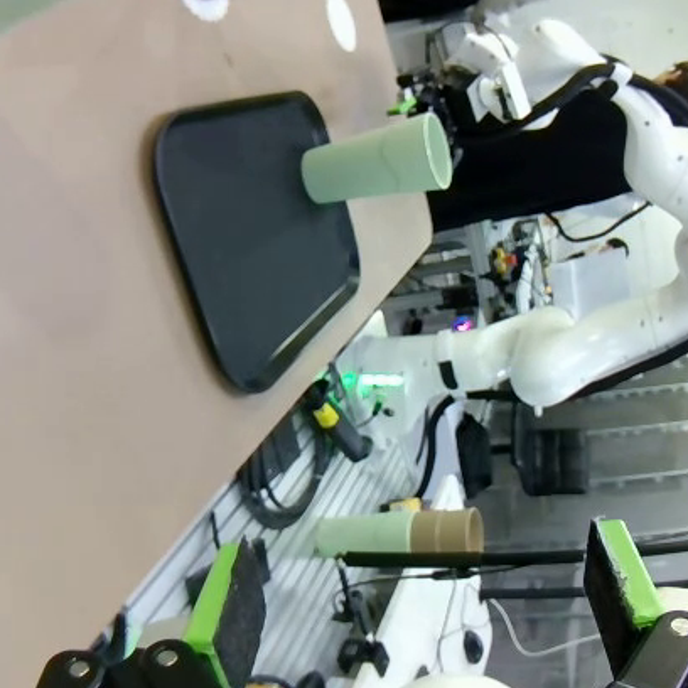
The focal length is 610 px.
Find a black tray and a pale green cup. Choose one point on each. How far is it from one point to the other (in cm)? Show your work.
Black tray: pixel (267, 257), depth ≈ 61.4 cm
Pale green cup: pixel (398, 157), depth ≈ 64.5 cm
Offset across the image ≈ 17.4 cm
Depth offset = 64.5 - 61.4 = 3.1 cm
Distance = sqrt(offset across the image^2 + depth offset^2) = sqrt(17.4^2 + 3.1^2) = 17.7 cm
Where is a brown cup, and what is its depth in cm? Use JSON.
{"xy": [440, 532], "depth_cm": 83.7}
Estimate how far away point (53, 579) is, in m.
0.323
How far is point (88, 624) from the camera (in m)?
0.340
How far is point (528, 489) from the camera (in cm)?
332.8
